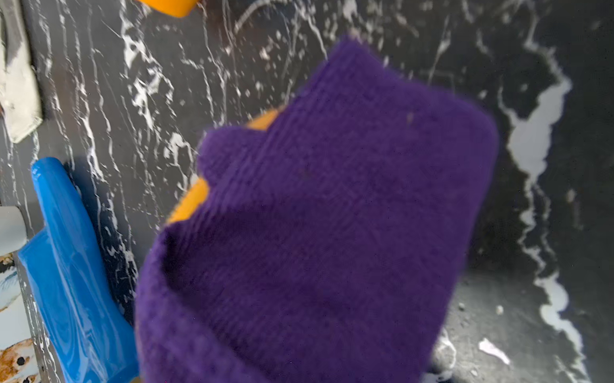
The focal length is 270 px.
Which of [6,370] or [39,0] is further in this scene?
[6,370]

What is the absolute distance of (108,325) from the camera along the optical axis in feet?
0.69

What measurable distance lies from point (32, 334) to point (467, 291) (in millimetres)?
689

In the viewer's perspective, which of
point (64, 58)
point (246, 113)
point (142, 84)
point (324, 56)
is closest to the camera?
point (324, 56)

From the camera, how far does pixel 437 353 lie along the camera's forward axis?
126mm

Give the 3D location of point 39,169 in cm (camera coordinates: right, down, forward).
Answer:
(-28.2, -2.2, 24.5)

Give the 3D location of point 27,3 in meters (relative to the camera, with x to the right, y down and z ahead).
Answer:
(-0.304, -0.192, 0.258)

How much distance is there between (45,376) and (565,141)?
735 millimetres

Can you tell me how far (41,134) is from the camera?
0.28 meters

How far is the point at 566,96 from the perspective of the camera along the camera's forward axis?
10.1 cm

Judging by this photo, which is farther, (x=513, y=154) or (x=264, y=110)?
(x=264, y=110)

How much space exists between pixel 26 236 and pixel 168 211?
0.39 meters

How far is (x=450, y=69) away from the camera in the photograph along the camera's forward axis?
11.2 centimetres

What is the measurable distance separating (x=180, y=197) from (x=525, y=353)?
20.1cm

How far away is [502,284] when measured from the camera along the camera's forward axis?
113mm

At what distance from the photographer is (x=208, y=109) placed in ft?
0.54

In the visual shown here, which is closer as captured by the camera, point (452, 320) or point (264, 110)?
point (452, 320)

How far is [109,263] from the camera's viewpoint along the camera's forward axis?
250mm

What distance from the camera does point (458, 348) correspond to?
0.12 m

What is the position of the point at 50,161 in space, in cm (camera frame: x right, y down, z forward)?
(-27.8, -3.1, 25.3)

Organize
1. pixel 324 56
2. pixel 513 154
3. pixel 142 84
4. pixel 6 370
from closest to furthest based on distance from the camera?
pixel 513 154, pixel 324 56, pixel 142 84, pixel 6 370

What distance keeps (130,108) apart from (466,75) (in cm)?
22.1

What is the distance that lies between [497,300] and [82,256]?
31.2cm
